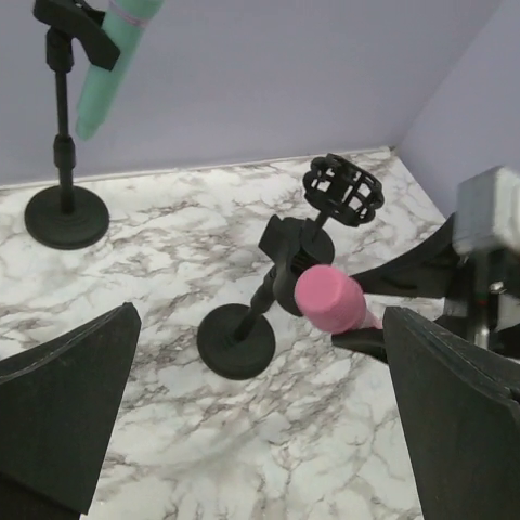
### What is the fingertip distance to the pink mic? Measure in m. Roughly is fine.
0.14

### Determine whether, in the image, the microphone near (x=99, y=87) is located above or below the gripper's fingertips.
Above.

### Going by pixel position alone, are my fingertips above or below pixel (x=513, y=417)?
Above.

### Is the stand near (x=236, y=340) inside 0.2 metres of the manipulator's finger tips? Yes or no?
No.

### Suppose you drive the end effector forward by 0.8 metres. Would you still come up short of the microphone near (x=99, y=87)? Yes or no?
No.

